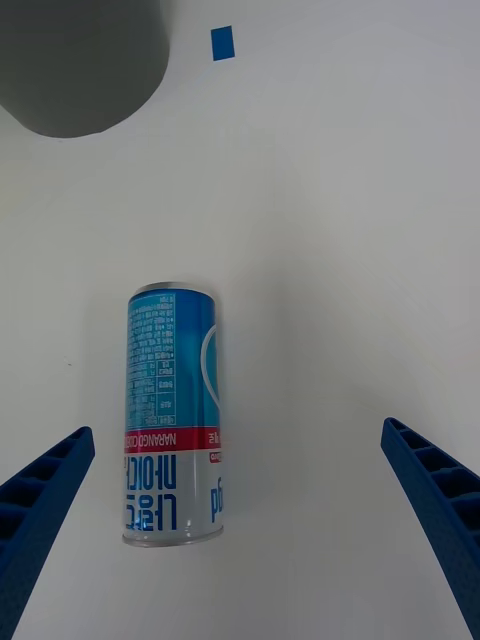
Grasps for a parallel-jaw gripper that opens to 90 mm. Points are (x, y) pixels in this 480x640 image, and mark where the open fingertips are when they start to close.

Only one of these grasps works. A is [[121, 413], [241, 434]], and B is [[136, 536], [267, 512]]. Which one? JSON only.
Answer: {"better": "A", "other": "off_balance"}

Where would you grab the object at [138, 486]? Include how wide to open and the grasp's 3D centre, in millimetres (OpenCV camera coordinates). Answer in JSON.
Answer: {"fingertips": [[120, 410], [239, 402]], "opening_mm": 71, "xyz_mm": [-33, 49, 227]}

